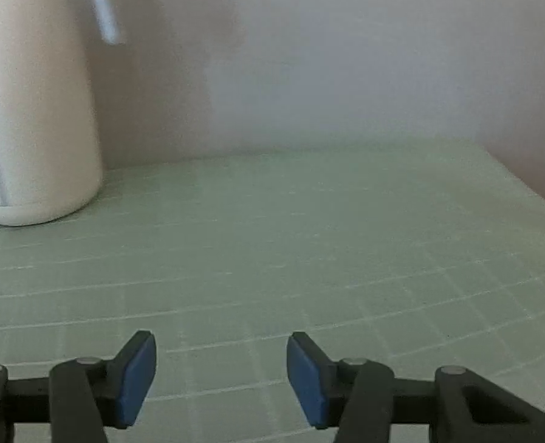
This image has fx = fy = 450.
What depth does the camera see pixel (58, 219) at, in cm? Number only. 36.6
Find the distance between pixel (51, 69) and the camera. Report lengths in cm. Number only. 31.5
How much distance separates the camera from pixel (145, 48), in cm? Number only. 42.7
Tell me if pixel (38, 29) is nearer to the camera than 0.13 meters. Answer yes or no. no
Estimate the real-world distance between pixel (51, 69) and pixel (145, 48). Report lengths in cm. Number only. 13.3
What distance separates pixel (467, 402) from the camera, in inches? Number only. 3.2
